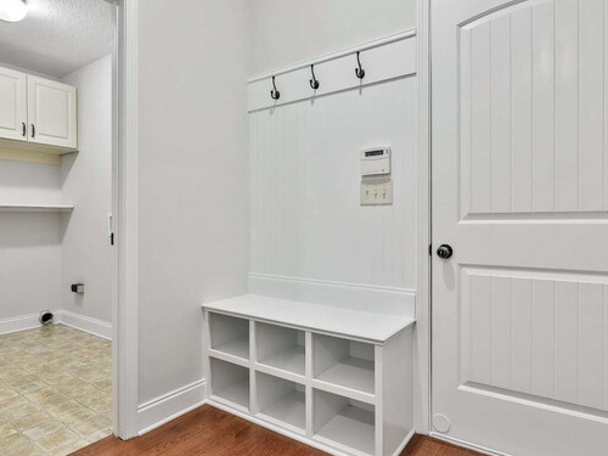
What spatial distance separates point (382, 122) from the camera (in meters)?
1.90

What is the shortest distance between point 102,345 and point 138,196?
200 cm

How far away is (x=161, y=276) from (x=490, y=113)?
1.75 m

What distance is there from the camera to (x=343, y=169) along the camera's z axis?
2.03m

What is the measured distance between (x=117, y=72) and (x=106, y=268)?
6.94ft

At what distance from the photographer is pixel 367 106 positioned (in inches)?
76.4

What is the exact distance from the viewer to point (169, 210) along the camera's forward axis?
1956mm

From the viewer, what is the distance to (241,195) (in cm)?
239

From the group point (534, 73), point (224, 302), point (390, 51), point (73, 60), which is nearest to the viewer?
point (534, 73)

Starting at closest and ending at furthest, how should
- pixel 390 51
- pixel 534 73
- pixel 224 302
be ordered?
pixel 534 73
pixel 390 51
pixel 224 302

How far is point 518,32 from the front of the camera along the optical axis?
1.55 metres

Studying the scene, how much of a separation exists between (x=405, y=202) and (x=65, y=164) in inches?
143

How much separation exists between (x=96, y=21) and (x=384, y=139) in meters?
2.52

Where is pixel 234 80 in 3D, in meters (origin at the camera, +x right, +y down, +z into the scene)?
(-0.44, -0.93, 2.33)

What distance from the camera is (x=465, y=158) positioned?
1.68 metres

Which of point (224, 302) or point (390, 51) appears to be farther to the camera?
point (224, 302)

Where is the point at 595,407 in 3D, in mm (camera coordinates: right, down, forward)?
(1113, 687, 1426)

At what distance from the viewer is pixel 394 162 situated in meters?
1.87

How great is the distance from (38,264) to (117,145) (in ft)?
9.10

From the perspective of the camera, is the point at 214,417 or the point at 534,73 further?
the point at 214,417

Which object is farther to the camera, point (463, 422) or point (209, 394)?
point (209, 394)

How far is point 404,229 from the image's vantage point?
1845 millimetres

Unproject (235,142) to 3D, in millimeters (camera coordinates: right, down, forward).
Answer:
(-434, -539, 2337)
